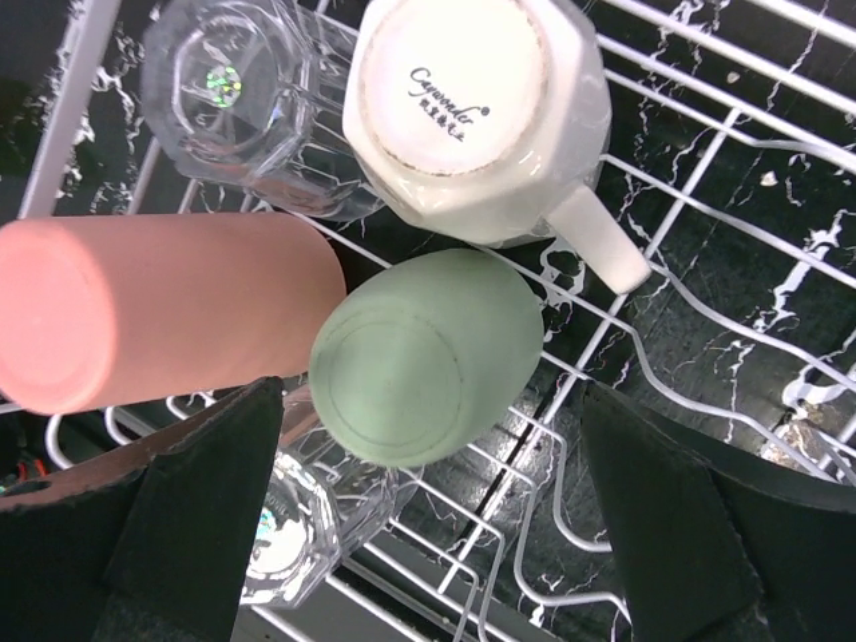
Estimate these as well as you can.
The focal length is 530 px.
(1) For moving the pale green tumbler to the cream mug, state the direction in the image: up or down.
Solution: Up
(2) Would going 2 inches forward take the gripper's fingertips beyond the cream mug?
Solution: Yes
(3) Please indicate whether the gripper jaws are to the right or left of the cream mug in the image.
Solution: Left
